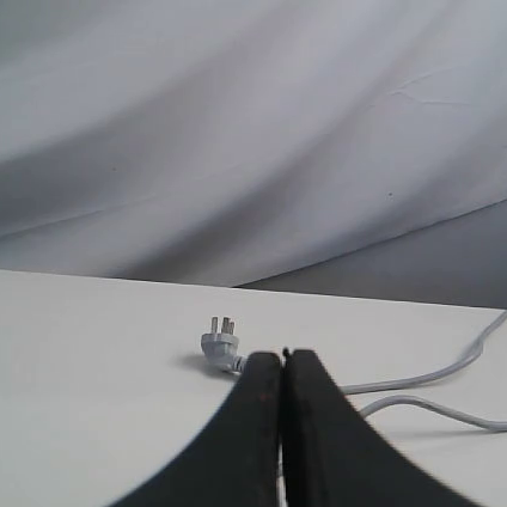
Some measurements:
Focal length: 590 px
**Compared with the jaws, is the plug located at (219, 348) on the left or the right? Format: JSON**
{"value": "left"}

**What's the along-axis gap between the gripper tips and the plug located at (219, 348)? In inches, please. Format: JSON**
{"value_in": 14.5}

